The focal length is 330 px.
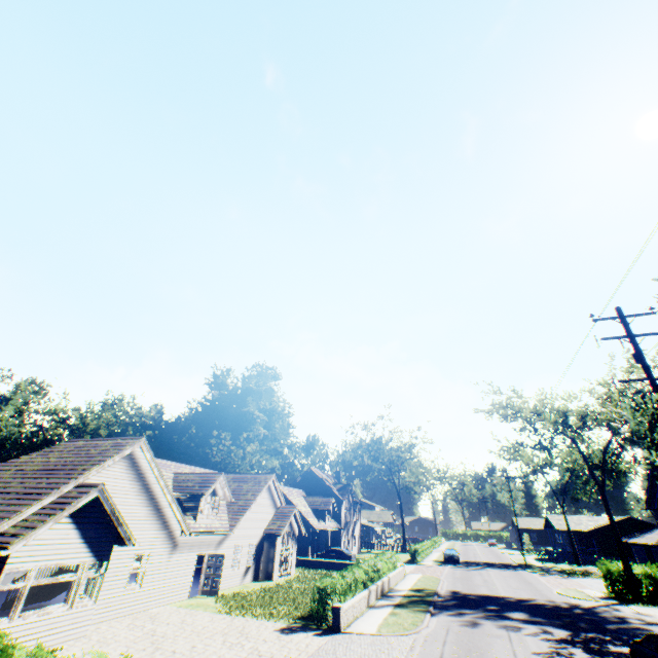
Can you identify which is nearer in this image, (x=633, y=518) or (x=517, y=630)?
(x=517, y=630)

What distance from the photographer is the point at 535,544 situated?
76.1m

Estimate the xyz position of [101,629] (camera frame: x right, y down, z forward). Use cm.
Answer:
(-963, 1271, 1391)

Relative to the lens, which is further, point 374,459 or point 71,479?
point 374,459

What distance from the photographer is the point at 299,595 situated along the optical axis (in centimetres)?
2136

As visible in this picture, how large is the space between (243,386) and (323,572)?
47526 millimetres

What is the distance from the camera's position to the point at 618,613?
2038 centimetres

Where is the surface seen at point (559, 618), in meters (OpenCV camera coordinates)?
(13.18, 16.52, 18.78)

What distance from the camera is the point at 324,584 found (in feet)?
53.1

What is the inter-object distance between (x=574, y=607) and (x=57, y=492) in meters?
30.8

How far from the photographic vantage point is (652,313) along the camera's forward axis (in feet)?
41.0

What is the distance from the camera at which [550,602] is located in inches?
890

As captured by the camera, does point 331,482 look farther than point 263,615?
Yes

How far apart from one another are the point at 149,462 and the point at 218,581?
9.58 m

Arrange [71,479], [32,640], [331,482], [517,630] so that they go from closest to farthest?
1. [32,640]
2. [71,479]
3. [517,630]
4. [331,482]

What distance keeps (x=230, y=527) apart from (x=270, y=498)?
6.31 m

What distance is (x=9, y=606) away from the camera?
51.2 ft

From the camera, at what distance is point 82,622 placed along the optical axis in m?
13.1

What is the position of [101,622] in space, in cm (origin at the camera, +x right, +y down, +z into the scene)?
(-1023, 1319, 1478)

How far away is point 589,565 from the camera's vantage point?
157 ft

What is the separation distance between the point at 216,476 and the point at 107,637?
10249mm

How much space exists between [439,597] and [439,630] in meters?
8.68

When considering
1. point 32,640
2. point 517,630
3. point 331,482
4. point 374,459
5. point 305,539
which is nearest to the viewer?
point 32,640
